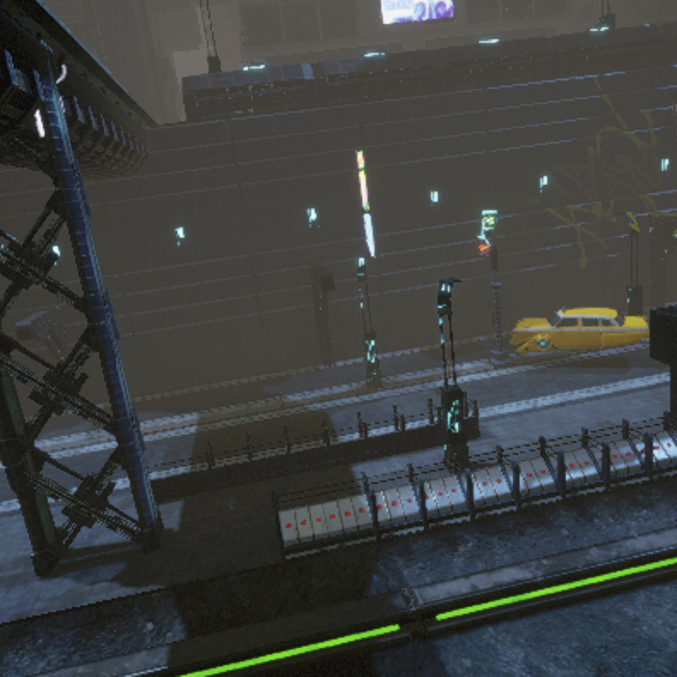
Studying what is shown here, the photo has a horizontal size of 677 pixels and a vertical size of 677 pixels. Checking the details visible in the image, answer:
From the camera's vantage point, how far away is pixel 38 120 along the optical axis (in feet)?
39.6

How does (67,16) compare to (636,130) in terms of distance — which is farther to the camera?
(67,16)

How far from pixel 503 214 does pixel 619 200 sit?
20.0 ft

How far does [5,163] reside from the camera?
45.5ft

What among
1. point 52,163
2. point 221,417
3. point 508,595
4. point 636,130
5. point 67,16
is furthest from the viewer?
point 67,16

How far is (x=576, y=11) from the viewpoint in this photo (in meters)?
45.7

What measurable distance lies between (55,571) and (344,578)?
7.24 m

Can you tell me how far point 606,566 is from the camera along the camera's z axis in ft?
39.8

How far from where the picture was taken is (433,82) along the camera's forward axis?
25.6 metres

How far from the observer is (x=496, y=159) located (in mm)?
26447

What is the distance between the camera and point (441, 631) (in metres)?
11.7

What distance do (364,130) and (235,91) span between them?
6123 mm

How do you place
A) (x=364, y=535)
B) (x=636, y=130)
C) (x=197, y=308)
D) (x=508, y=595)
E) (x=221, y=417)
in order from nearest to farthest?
1. (x=508, y=595)
2. (x=364, y=535)
3. (x=221, y=417)
4. (x=197, y=308)
5. (x=636, y=130)

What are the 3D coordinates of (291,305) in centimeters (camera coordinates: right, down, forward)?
(-231, -164, 2637)

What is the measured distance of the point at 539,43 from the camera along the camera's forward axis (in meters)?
26.4

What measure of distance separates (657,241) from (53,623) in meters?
30.1

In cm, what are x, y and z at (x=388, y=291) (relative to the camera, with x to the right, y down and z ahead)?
(246, -236, 2711)

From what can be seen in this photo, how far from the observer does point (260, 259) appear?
2554cm

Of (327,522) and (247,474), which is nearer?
(327,522)

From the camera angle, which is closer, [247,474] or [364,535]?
[364,535]

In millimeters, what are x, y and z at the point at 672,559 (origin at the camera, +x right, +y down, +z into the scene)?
(7545, 4992, 12688)

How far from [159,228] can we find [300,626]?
61.3 ft

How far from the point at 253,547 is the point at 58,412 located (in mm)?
5681
